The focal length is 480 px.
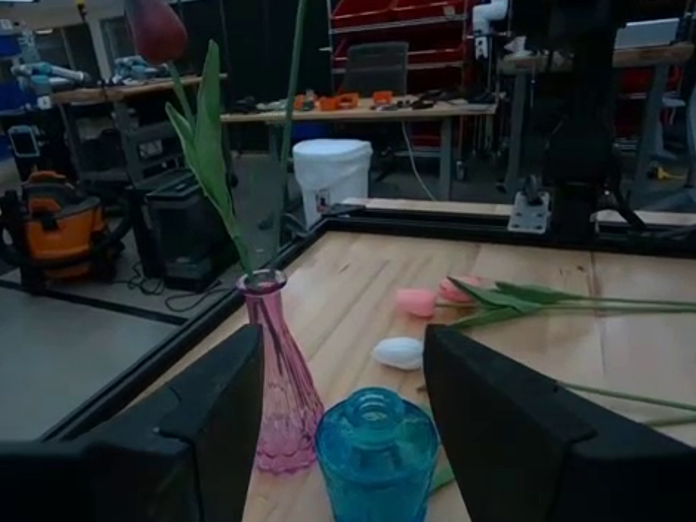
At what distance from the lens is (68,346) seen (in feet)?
6.549

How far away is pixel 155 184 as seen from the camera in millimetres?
2490

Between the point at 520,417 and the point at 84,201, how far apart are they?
292.1 cm

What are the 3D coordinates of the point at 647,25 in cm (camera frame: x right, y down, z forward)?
(138.9, -109.3, 235.1)

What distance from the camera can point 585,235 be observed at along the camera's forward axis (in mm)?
665

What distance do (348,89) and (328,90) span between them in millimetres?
384

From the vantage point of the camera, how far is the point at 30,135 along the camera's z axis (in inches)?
129.88

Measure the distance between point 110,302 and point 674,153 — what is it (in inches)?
115.24

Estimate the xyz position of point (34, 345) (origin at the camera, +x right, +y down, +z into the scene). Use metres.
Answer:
(-1.412, 0.380, 2.025)

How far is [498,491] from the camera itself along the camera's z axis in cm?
7.7

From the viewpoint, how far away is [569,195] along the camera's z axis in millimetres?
664

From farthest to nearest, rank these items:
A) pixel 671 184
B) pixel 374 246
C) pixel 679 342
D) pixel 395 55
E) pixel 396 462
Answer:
pixel 395 55 > pixel 671 184 > pixel 374 246 > pixel 679 342 > pixel 396 462

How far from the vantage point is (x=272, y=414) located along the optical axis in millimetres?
347

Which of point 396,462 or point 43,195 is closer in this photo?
point 396,462

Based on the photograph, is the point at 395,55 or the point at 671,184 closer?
the point at 671,184

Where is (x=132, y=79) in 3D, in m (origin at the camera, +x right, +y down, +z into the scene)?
(-1.606, -1.355, 3.435)

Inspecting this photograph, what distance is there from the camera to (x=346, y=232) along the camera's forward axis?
790 millimetres

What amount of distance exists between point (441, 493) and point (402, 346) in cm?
15.0

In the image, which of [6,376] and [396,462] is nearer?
[396,462]

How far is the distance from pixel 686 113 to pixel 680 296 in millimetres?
2302

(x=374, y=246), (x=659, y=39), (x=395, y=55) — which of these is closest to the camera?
(x=374, y=246)

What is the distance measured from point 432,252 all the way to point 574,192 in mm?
199

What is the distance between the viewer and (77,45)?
4.062 metres
